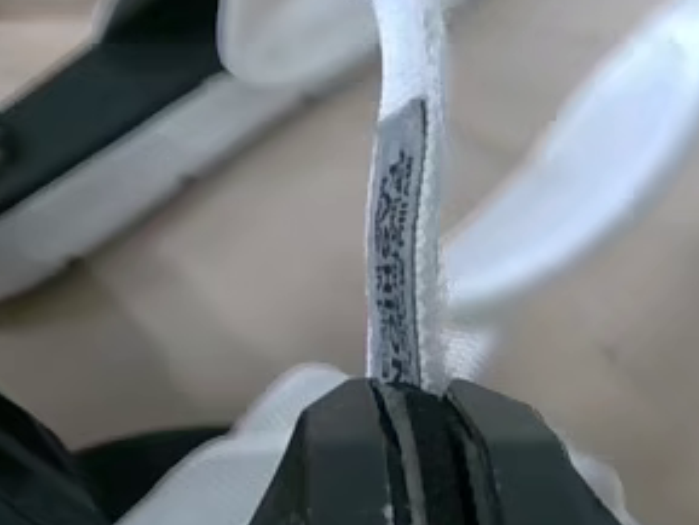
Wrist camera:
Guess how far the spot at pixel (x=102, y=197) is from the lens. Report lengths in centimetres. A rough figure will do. 28cm
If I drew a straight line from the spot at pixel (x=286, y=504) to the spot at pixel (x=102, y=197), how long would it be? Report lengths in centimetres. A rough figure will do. 23cm
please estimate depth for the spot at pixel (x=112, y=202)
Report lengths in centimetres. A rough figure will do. 28cm
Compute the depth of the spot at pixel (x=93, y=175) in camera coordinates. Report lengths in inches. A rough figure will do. 11in
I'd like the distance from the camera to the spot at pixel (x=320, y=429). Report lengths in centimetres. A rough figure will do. 8cm
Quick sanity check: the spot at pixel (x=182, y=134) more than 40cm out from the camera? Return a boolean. false
